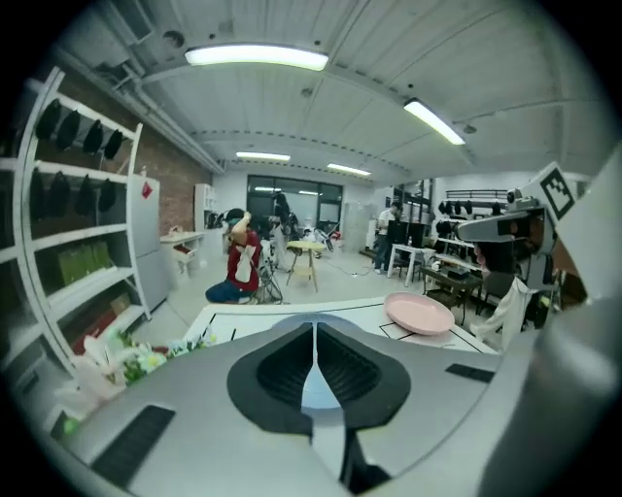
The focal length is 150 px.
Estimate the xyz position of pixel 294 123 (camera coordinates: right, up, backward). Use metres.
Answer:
(-0.344, 2.387, -2.237)

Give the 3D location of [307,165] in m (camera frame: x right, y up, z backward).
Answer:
(-0.188, 2.812, -4.428)

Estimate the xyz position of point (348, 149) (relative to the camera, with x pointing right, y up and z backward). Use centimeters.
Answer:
(85.1, 246.1, -311.5)

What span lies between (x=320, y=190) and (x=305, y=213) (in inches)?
37.61

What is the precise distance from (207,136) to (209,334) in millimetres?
3878

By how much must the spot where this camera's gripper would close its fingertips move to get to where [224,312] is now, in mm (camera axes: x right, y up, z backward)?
(-284, -138, -291)

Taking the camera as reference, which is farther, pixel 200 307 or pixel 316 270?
pixel 316 270

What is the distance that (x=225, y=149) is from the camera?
3.086m

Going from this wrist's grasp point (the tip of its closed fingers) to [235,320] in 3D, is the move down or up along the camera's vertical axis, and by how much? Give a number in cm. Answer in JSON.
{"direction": "down", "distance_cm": 15.1}

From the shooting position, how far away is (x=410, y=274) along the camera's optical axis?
8.178 feet

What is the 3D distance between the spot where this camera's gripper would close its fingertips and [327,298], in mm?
2082

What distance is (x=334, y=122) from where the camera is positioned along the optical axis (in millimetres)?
2122

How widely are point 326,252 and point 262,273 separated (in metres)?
3.441

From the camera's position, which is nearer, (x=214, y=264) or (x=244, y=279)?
(x=244, y=279)

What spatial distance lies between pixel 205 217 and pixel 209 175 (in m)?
1.597

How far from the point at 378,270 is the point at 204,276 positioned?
371.1cm

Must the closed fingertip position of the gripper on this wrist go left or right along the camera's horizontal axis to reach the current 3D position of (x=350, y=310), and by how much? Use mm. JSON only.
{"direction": "right", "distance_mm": 120}

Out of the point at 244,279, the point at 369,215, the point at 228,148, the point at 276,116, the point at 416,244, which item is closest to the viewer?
the point at 244,279

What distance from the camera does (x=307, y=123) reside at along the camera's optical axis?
2.224m

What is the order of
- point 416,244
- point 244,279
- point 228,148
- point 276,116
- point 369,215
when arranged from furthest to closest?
point 369,215 > point 228,148 > point 416,244 > point 276,116 > point 244,279

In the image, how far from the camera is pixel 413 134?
1951 millimetres

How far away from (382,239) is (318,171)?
3.360 meters

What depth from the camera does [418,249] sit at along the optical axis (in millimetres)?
2425

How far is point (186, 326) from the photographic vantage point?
3.776 ft

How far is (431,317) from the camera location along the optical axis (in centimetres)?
43.2

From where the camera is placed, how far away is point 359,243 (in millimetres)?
5354
